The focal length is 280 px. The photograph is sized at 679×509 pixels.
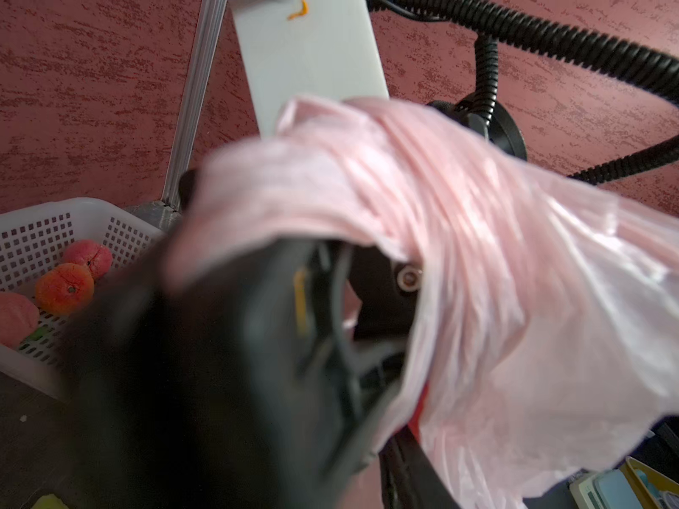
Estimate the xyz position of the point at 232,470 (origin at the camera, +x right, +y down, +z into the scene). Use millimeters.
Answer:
(-12, 23, 32)

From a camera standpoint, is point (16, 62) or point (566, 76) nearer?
point (16, 62)

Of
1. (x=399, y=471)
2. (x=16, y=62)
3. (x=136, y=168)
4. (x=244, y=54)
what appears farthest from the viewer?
(x=136, y=168)

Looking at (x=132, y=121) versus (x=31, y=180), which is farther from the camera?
(x=132, y=121)

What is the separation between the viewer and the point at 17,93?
389mm

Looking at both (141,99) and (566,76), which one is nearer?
(566,76)

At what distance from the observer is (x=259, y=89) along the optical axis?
0.313 ft

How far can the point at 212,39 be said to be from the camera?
0.625 meters

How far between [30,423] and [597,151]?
0.917 meters

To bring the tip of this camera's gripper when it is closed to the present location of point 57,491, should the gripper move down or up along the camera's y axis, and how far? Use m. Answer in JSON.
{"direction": "down", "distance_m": 0.174}

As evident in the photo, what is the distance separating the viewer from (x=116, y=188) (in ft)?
2.034

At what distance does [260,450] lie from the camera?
3.2cm

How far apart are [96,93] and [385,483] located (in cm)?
68.3

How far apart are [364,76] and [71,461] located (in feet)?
1.470

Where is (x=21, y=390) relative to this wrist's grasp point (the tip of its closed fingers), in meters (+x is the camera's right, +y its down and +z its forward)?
(-0.367, 0.098, 0.223)

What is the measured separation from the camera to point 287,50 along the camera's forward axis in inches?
3.59

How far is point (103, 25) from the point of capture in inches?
17.45

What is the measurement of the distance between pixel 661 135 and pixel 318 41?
0.714m

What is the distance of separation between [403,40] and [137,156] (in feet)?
2.012

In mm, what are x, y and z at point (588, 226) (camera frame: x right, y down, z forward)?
(46, -5, 54)

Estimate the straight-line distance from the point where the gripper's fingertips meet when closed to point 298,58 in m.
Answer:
0.110

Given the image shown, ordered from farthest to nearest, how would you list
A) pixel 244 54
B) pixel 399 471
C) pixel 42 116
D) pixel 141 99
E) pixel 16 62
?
pixel 141 99, pixel 42 116, pixel 16 62, pixel 244 54, pixel 399 471

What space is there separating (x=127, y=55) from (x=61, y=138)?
0.179 m

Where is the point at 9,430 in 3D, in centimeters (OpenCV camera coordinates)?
(-35.1, 17.6, 29.1)

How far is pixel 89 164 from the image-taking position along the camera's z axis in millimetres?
535

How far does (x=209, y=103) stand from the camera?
688 millimetres

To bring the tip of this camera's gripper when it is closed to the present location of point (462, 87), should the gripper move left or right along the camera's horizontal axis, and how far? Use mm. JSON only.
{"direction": "right", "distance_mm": 239}
